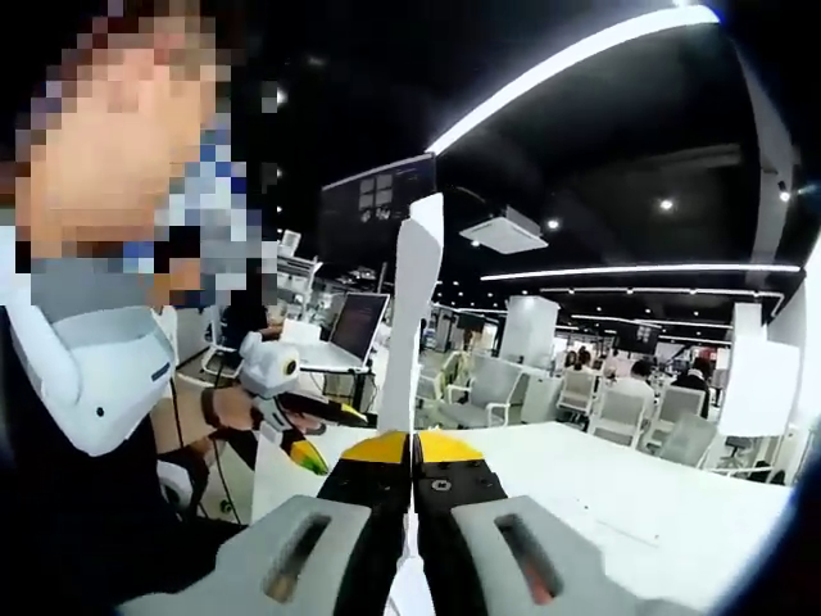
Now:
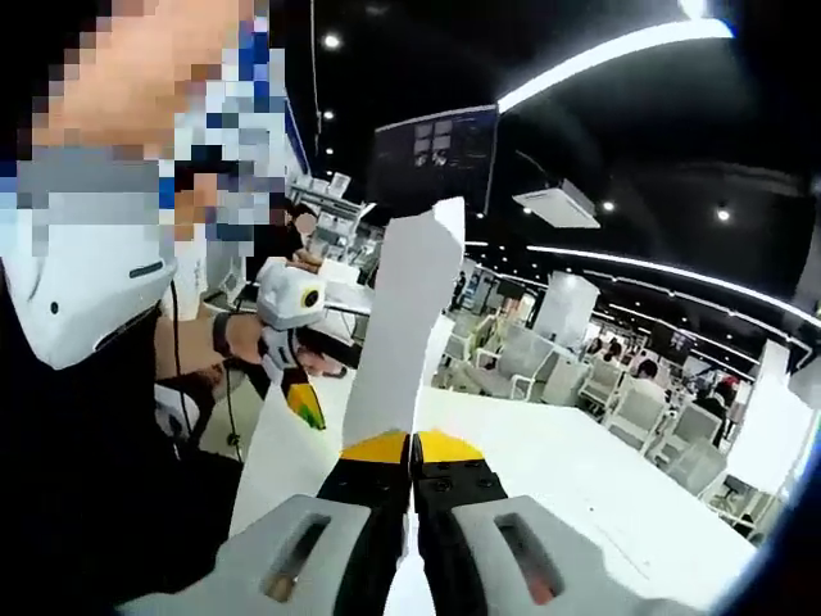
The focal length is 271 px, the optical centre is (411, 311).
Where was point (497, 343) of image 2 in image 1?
[465, 377]
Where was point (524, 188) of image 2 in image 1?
[469, 222]
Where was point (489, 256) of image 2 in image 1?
[445, 293]
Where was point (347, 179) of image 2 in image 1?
[297, 235]
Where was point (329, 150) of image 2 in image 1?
[278, 208]
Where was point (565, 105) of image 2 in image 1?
[502, 134]
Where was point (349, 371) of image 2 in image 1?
[329, 426]
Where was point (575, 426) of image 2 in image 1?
[560, 438]
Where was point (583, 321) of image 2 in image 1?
[548, 338]
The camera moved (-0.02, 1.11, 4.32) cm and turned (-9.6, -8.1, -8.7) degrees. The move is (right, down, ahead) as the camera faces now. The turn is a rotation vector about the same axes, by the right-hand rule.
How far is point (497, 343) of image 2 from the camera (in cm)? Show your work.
In image 1: (465, 377)
Lens distortion: small
Without the rotation = (465, 377) rotated by (9.6, 8.1, 8.7) degrees = (497, 342)
Shift in y = 342 - 343 = -1 px, too small to triangulate
Estimated depth ≈ 270.7 cm
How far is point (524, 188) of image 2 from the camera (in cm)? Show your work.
In image 1: (469, 222)
Lens distortion: too large to triangulate
Estimated depth ≈ 319.5 cm
